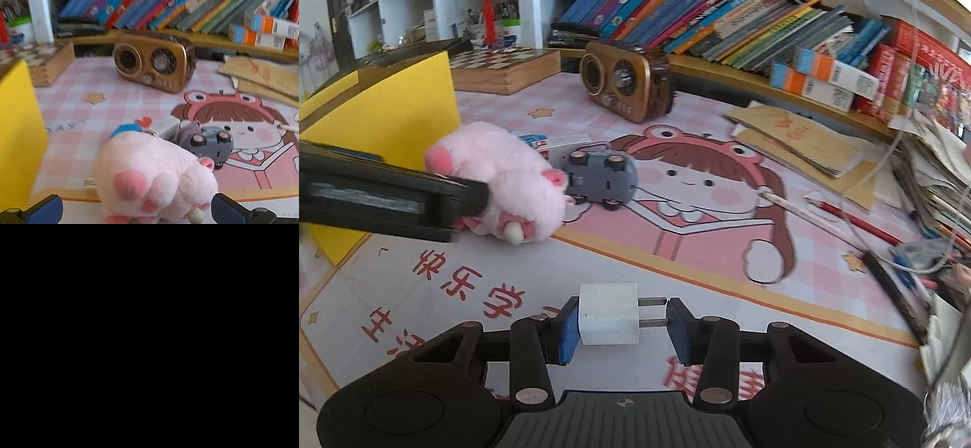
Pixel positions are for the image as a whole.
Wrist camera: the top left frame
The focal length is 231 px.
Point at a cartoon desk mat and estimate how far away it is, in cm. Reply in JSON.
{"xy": [275, 174], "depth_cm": 24.2}
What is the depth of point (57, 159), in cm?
26.8
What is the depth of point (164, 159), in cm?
17.2
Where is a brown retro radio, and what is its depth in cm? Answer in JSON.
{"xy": [155, 64], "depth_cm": 34.8}
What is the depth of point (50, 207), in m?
0.118
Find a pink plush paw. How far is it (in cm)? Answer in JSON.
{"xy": [152, 183], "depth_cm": 15.9}
